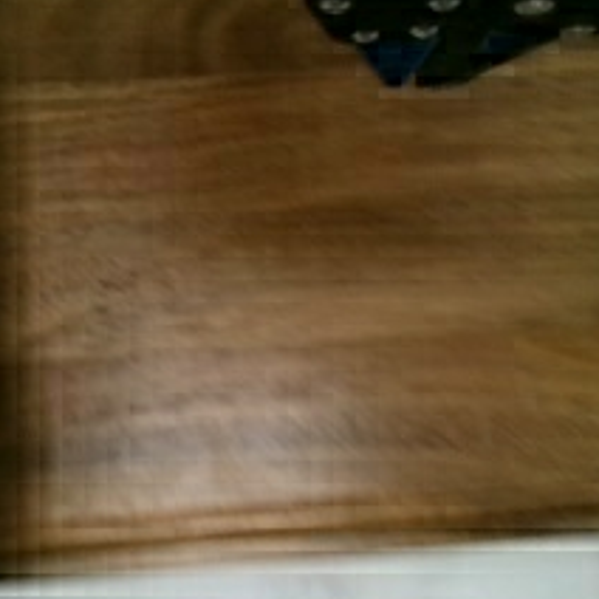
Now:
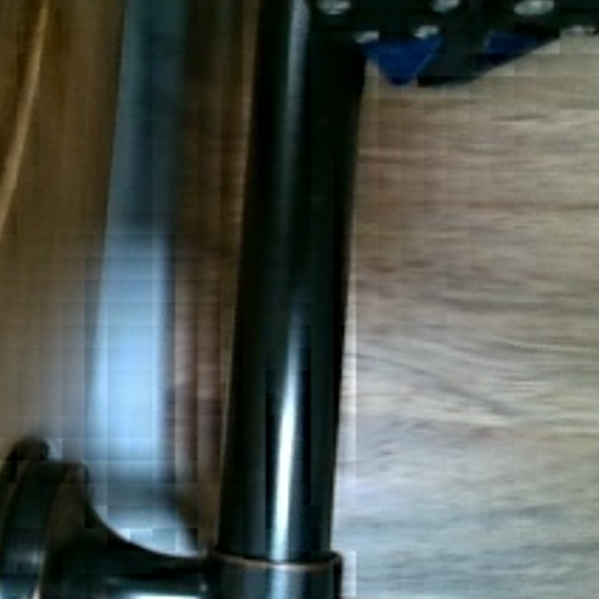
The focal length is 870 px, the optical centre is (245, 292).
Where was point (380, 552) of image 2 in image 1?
out of view
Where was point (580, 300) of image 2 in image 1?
out of view
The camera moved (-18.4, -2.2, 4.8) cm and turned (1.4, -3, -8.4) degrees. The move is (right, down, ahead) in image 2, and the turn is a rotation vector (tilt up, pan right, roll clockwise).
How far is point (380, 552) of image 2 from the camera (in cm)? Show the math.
In image 1: out of view, so can't triangulate
Estimated depth: about 22.7 cm
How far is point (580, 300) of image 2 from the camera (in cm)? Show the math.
In image 1: out of view, so can't triangulate
Estimated depth: about 23.1 cm
